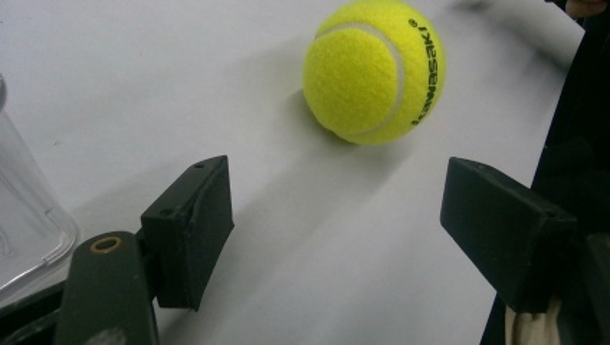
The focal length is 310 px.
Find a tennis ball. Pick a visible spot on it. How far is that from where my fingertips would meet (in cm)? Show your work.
Where the fingertips would meet: pixel (333, 178), depth ~ 11.2 cm
Tennis ball: pixel (373, 68), depth ~ 12.3 cm
Forward = object depth - fingertip depth = 12.3 - 11.2 = 1.1 cm
Right of the fingertips ~ 1.7 cm
Down from the fingertips ~ -4.3 cm
Total distance = sqrt(forward**2 + right**2 + down**2) = sqrt(1.1**2 + 1.7**2 + (-4.3)**2) = 4.8 cm
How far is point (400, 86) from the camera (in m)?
0.125
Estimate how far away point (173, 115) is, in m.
0.143
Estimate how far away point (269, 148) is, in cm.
15.4
